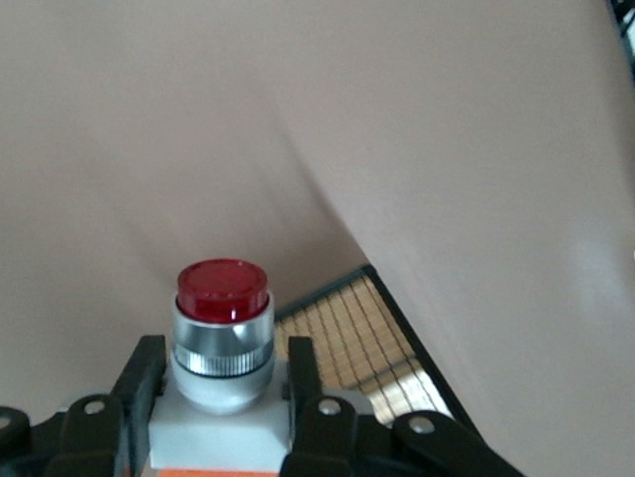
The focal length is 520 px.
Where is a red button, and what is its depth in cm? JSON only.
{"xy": [221, 290], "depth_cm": 13.2}
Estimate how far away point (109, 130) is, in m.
0.467
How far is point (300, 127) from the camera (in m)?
0.473
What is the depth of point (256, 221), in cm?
49.5
